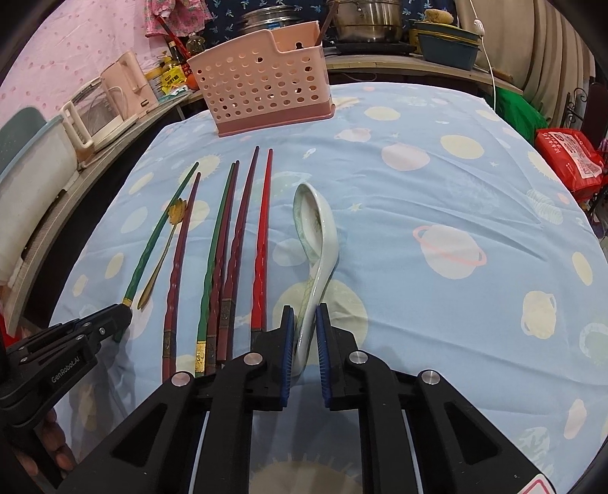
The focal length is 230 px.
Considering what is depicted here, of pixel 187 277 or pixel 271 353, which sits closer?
pixel 271 353

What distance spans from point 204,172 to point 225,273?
16.8 cm

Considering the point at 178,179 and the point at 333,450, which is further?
the point at 178,179

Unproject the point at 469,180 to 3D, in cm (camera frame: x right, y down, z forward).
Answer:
(14.5, -6.7, 16.5)

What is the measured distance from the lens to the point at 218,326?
0.433ft

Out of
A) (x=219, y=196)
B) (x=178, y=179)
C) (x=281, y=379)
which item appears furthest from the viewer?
(x=178, y=179)

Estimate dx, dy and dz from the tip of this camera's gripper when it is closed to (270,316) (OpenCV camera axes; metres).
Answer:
(-0.022, -0.001, 0.004)

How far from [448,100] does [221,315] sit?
464 millimetres

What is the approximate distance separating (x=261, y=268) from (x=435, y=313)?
110 mm

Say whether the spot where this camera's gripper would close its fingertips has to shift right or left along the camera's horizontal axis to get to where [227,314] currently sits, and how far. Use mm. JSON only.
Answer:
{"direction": "left", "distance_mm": 49}

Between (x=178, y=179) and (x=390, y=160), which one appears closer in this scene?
(x=390, y=160)

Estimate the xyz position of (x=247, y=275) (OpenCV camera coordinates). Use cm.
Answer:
(-3.8, 1.3, 15.3)

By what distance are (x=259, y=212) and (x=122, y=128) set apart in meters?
0.608

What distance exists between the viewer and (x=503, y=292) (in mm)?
107

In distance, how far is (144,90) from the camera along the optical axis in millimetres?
472

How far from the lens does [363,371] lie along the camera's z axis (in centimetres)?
6.9

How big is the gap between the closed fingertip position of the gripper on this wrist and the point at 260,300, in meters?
0.031

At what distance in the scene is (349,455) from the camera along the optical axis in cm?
8.0

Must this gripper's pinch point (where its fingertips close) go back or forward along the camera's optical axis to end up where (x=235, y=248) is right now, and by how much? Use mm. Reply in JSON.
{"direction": "forward", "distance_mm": 37}

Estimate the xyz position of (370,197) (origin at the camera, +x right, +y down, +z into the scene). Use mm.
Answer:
(50, -44, 173)

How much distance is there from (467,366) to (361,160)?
189mm

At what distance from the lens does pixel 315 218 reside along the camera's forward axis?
15.4cm

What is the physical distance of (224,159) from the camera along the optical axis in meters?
0.267

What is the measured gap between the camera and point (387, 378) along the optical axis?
65 mm

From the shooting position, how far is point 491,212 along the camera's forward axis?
14.2 centimetres

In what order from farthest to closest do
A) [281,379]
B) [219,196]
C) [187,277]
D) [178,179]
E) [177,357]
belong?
1. [178,179]
2. [219,196]
3. [187,277]
4. [177,357]
5. [281,379]

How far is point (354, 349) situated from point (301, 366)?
3.8 centimetres
